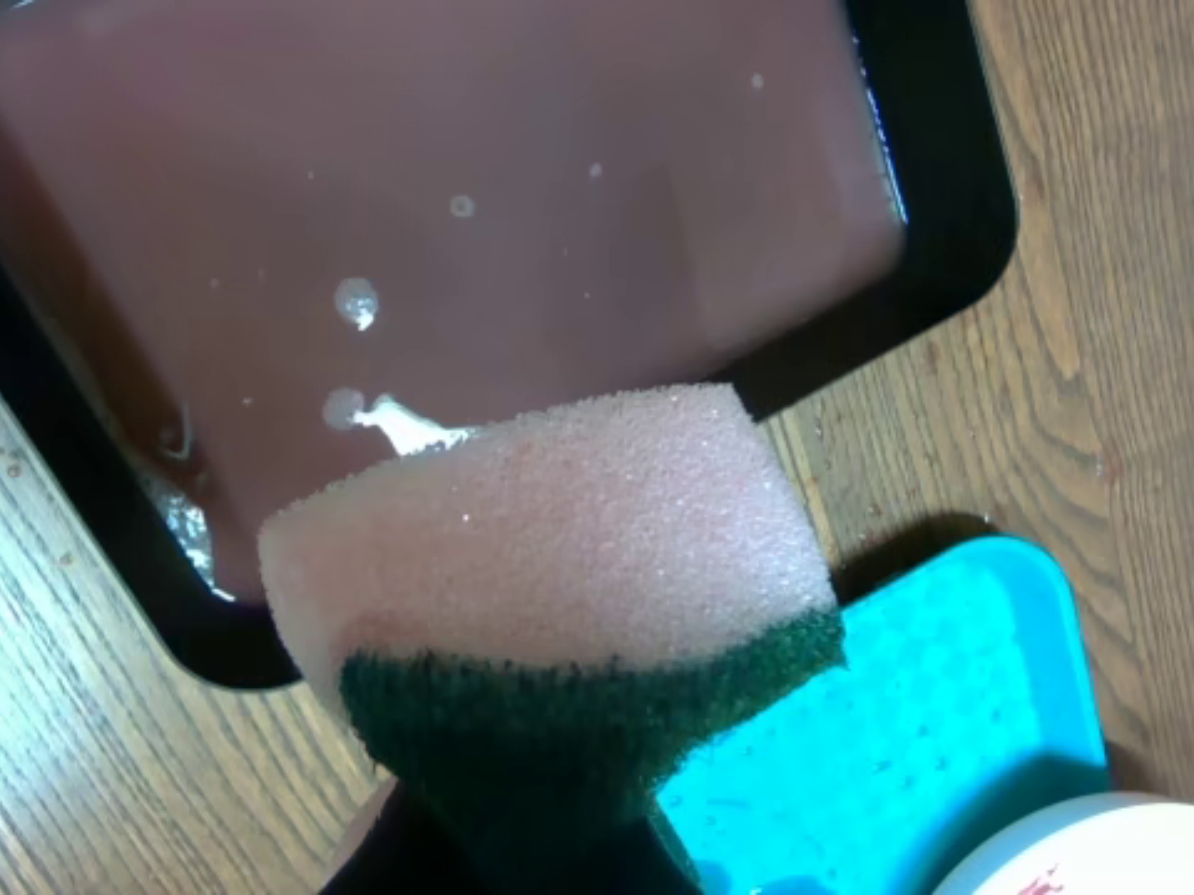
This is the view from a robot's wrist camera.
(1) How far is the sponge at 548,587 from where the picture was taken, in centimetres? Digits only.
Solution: 7.1
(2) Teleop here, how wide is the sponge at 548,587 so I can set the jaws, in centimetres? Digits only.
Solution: 4.7
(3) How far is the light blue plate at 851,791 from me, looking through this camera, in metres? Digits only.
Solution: 0.317
